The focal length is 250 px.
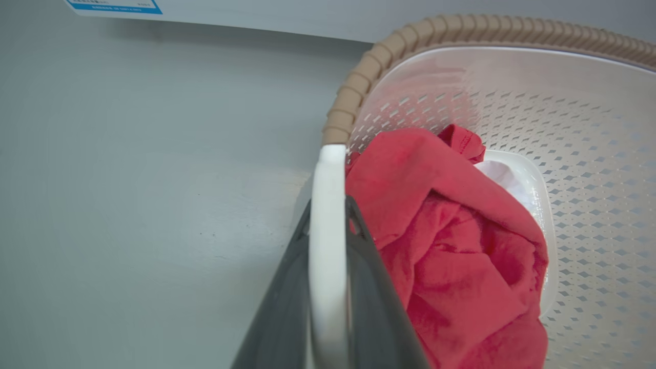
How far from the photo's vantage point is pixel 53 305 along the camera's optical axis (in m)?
0.182

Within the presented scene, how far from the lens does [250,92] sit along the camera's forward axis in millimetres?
232

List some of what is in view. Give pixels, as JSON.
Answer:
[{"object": "blue-edged sticker", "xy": [115, 5]}]

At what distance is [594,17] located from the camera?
7.64 inches

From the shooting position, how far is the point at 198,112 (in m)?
0.223

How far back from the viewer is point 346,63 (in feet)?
0.812

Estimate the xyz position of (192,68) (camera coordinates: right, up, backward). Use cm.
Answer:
(-12.5, 11.7, -22.5)

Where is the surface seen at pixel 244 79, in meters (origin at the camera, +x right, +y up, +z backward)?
(-0.079, 0.110, -0.232)

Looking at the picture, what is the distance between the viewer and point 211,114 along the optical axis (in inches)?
8.84

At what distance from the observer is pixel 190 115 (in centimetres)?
22.1

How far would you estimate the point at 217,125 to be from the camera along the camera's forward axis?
0.224 metres
